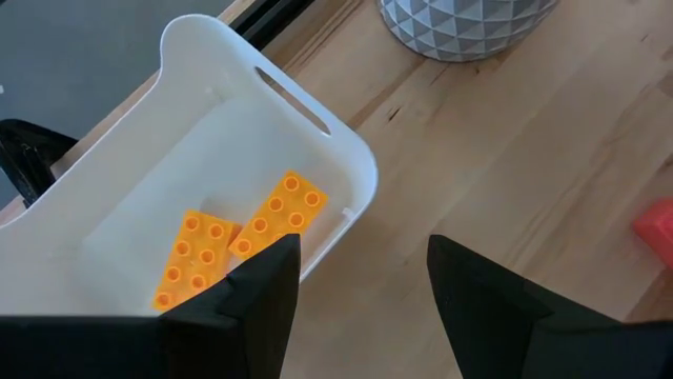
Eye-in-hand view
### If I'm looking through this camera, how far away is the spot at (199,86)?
~21.9cm.

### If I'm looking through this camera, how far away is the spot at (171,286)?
~20.6cm.

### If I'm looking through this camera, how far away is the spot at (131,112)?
~18.8cm.

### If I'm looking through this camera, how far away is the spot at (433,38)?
~23.0cm.

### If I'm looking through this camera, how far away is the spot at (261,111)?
~24.3cm.

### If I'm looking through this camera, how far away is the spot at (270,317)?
~7.4cm.

